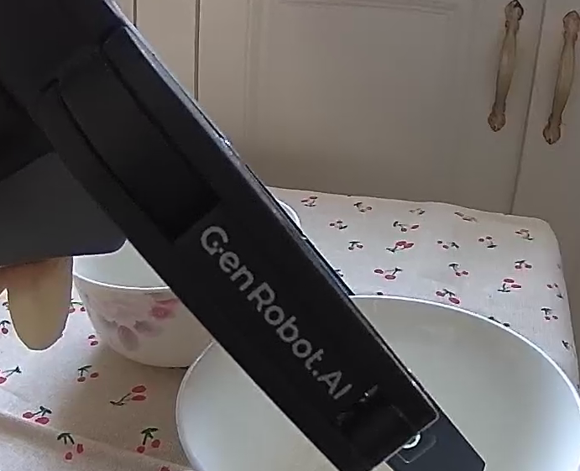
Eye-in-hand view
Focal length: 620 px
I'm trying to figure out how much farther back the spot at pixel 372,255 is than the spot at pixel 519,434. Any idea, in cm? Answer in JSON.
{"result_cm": 21.5}
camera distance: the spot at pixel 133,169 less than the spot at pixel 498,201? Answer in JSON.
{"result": true}
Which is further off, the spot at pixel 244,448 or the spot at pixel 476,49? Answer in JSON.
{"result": "spot at pixel 476,49"}
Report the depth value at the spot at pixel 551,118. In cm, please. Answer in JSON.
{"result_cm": 60.6}
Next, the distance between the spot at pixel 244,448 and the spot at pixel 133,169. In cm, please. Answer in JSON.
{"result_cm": 9.3}
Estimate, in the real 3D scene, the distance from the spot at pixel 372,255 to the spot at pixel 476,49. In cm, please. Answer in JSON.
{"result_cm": 35.3}
